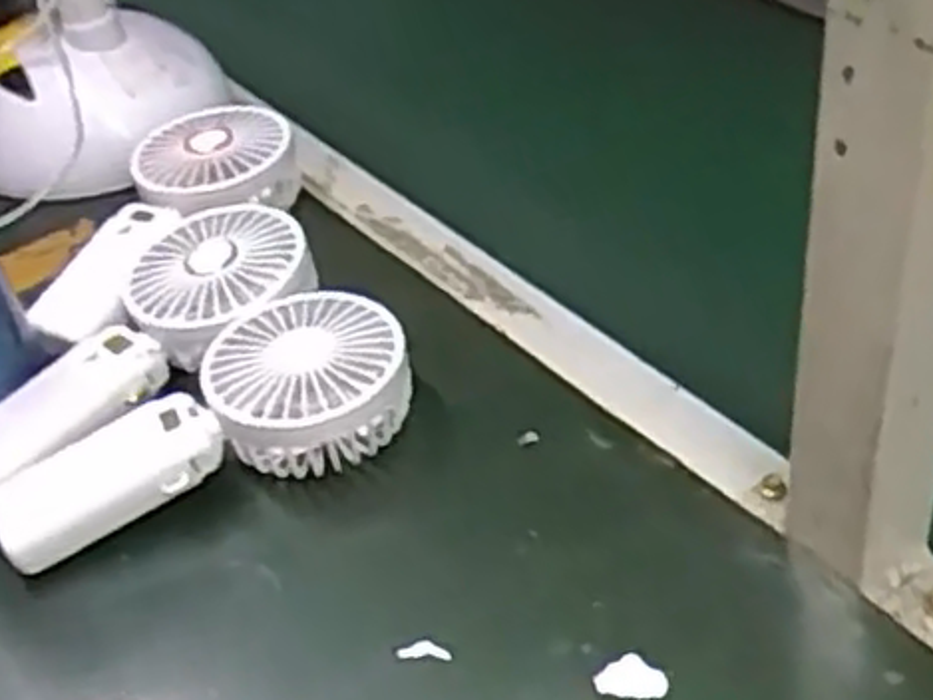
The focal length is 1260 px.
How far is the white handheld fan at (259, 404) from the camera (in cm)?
55.4
